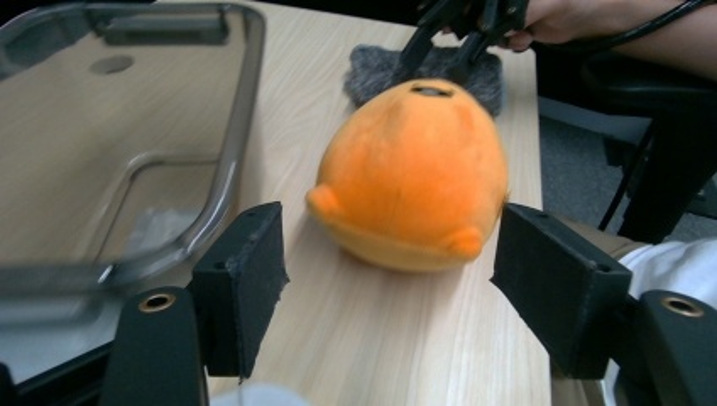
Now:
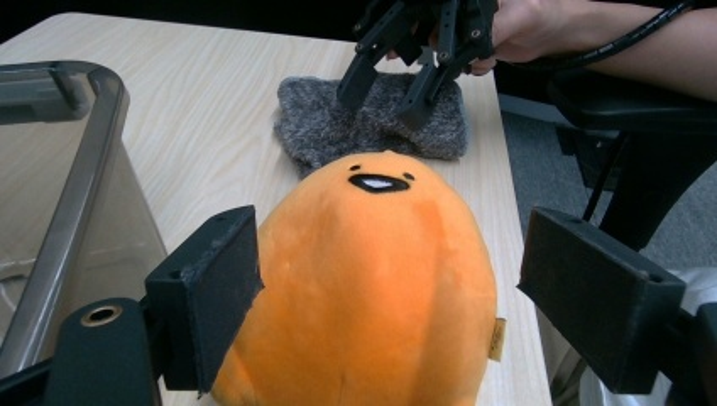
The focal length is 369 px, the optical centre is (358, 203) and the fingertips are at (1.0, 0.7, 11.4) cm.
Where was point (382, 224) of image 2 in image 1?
[431, 112]
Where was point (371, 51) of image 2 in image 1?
[430, 25]
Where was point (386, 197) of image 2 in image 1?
[435, 99]
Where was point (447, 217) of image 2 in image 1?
[476, 119]
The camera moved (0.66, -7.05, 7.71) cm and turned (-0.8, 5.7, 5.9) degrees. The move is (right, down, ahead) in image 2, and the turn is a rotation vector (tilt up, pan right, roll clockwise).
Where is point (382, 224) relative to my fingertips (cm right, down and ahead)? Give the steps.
In image 1: (431, 112)
Lens distortion: small
Without the rotation = (431, 112) rotated by (0.8, -5.7, -5.9) degrees = (384, 103)
Shift in y = 103 - 224 = -121 px
Pixels from centre = 103 - 203 = -100 px
Depth = (focal length * move down - pixels from centre * move ahead) / shift = (369 * (-7.05) - (-100) * 7.71) / (-121) = (-2601.45 - (-771)) / (-121) = -1830.45 / (-121) = 15.1 cm
Right of the camera = (x - centre x) * depth / focal length = (382 - 358) * 15.1 / 369 = 1.0 cm
Down from the camera = (y - centre y) * depth / focal length = (224 - 203) * 15.1 / 369 = 0.9 cm
From the fingertips = (right, down, depth) - fingertips = (1.0, 0.9, 15.1) - (1.0, 0.7, 11.4) = (0.0, 0.2, 3.7) cm
Would closing now pinch that exact spot? no
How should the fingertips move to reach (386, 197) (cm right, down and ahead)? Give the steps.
In image 1: (435, 99)
Lens distortion: small
Without the rotation = (435, 99) rotated by (0.8, -5.7, -5.9) degrees = (386, 90)
Shift in y = 90 - 197 = -107 px
Pixels from centre = 90 - 203 = -113 px
Depth = (focal length * move down - pixels from centre * move ahead) / shift = (369 * (-7.05) - (-113) * 7.71) / (-107) = (-2601.45 - (-871.23)) / (-107) = -1730.22 / (-107) = 16.2 cm
Right of the camera = (x - centre x) * depth / focal length = (386 - 358) * 16.2 / 369 = 1.2 cm
Down from the camera = (y - centre y) * depth / focal length = (197 - 203) * 16.2 / 369 = -0.3 cm
From the fingertips = (right, down, depth) - fingertips = (1.2, -0.3, 16.2) - (1.0, 0.7, 11.4) = (0.2, -1.0, 4.8) cm
Would closing now pinch that exact spot? no
